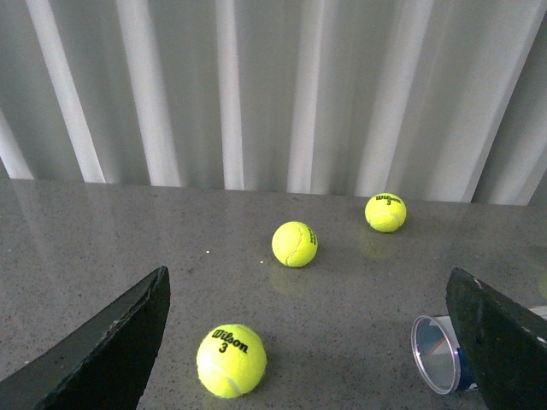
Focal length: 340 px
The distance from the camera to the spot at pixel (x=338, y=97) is 0.605 m.
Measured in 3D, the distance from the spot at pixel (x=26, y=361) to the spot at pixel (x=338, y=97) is 0.577 m.
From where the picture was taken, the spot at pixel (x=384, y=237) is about 0.591 m away.
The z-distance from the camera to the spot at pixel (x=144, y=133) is 0.655 m.
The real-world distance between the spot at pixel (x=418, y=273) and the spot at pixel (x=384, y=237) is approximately 0.097 m.
